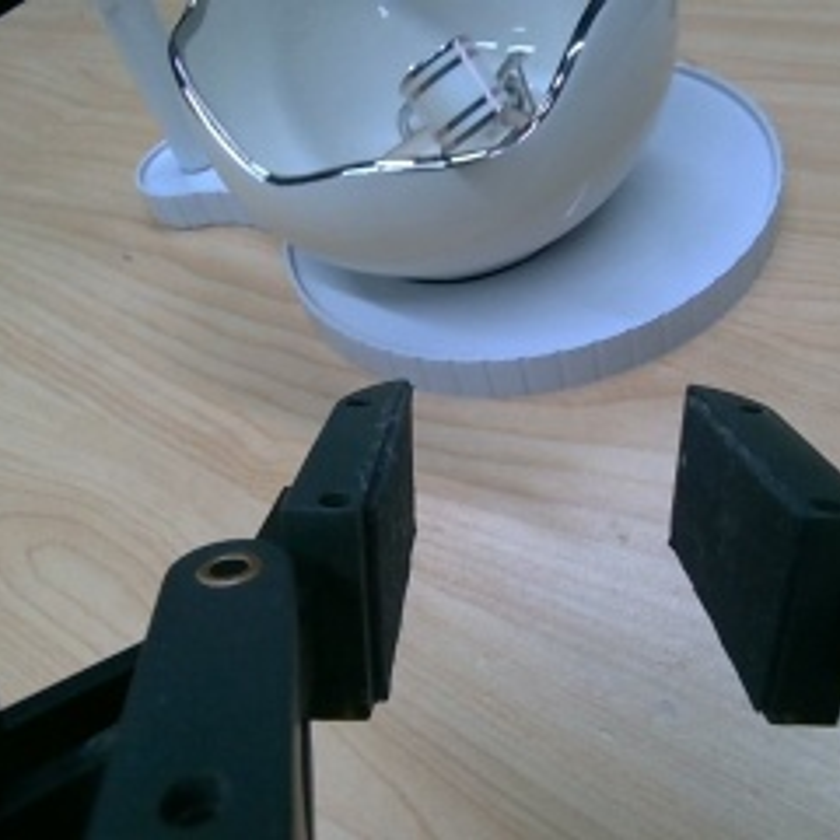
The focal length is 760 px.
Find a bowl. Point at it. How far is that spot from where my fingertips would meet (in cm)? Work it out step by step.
Where the fingertips would meet: at (545, 464), depth: about 11.2 cm
Bowl: at (442, 148), depth: about 17.3 cm
Forward = object depth - fingertip depth = 17.3 - 11.2 = 6.1 cm
Right of the fingertips: about -1.8 cm
Down from the fingertips: about -6.8 cm
Straight-line distance = sqrt(forward^2 + right^2 + down^2) = sqrt(6.1^2 + (-1.8)^2 + (-6.8)^2) = 9.3 cm
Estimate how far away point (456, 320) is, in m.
0.223
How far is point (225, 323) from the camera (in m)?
0.266
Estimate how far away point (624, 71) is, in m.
0.178
